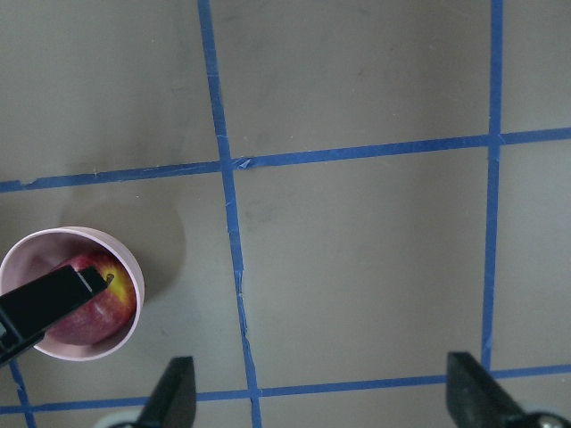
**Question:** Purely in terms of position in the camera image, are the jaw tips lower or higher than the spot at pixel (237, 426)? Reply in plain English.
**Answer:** The jaw tips are higher in the camera image.

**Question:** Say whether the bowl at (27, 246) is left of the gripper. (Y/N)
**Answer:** Y

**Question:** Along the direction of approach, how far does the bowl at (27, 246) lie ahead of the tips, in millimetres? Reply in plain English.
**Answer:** Measured along the approach axis, the fingertips are short of the bowl at (27, 246) by 184 millimetres.

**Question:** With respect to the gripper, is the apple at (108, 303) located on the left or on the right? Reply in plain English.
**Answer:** In this image, the apple at (108, 303) sits on the gripper's left.

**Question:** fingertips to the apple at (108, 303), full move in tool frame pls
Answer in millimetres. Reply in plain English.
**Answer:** Measured from the fingertips in gripper coordinates, the apple at (108, 303) lies 157 millimetres left, 31 millimetres down and 168 millimetres forward.

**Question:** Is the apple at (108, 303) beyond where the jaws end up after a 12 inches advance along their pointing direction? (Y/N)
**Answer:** N

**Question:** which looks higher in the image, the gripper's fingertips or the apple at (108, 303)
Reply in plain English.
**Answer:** In the image, the apple at (108, 303) appears higher than the gripper's fingertips.

